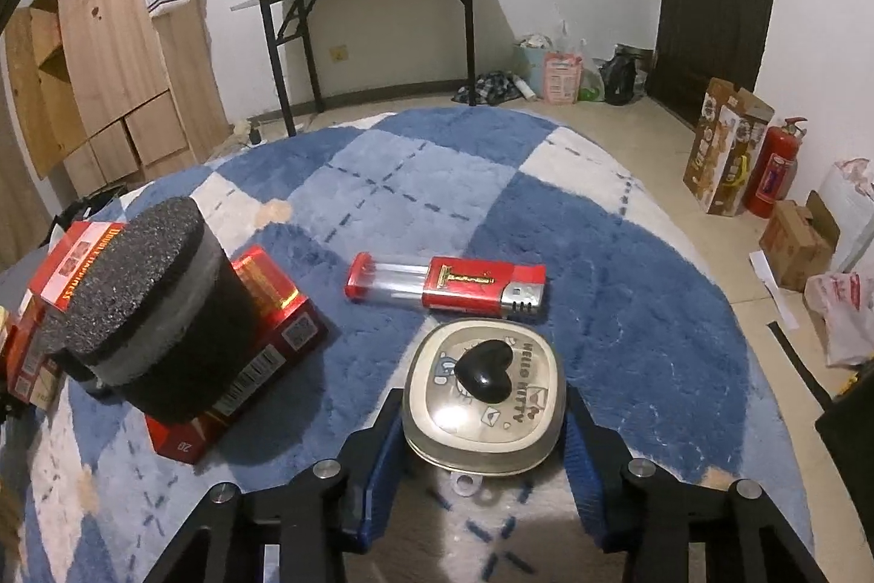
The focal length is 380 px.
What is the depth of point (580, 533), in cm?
9.6
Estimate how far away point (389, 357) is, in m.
0.141
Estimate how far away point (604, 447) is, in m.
0.086
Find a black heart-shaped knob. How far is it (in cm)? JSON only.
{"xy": [479, 370], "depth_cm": 9.9}
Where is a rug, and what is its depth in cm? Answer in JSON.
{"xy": [496, 580], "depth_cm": 8.9}
